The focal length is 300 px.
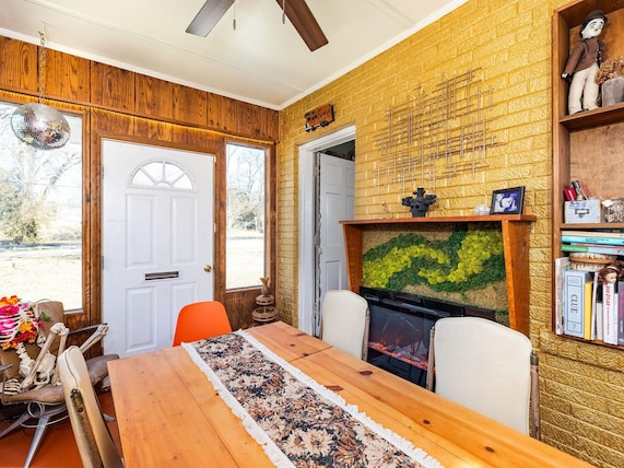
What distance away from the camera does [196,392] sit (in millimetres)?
1185

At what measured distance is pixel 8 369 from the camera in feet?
5.89

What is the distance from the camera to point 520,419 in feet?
3.60

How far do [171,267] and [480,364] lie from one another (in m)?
2.67

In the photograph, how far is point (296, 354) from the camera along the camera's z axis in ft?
4.99

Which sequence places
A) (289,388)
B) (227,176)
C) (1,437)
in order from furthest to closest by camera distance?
(227,176), (1,437), (289,388)

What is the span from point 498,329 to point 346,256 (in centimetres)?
142

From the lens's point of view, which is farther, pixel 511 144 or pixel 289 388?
pixel 511 144

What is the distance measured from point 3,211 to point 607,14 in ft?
12.8

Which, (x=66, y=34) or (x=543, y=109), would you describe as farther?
(x=66, y=34)

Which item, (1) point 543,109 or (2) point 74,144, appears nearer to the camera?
(1) point 543,109

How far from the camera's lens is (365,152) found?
2566 mm

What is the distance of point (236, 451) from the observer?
0.86 meters

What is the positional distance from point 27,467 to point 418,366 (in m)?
2.36

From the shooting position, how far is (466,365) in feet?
4.18

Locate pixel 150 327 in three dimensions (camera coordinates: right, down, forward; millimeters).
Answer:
(-1508, 871, 2831)

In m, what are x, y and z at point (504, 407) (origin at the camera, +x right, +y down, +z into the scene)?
(0.72, 0.65, 1.14)

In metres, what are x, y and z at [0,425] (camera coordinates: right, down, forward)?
(-2.18, 1.34, 2.12)

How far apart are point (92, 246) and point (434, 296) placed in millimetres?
2736

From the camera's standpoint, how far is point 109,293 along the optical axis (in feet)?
8.65

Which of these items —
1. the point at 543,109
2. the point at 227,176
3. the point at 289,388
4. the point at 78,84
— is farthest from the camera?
the point at 227,176

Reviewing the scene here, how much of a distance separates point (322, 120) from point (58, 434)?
10.4 ft

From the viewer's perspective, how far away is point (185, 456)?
844mm
